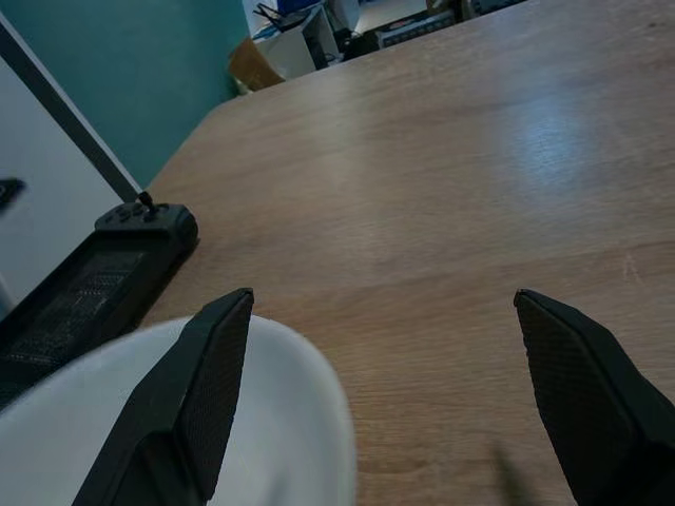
For the point at 426,338 versus the point at 435,164, the deeper object is the point at 435,164.
Between the point at 220,331 and the point at 520,58, the one more in the foreground is the point at 220,331.
The distance from the camera to the point at 242,188 is thirty-seven centimetres.
The range from the camera to the point at 497,237 is twenty-one centimetres.
Relative to the camera, the point at 480,206 sits at a depth of twenty-three centimetres.
